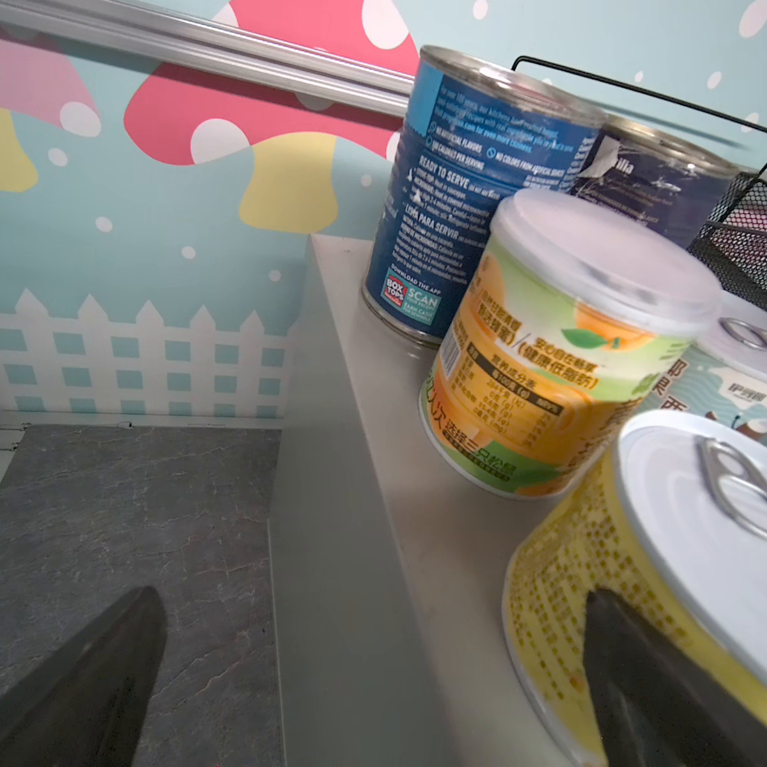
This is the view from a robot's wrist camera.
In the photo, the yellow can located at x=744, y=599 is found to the right of the gripper.
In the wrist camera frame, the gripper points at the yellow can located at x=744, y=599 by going up.
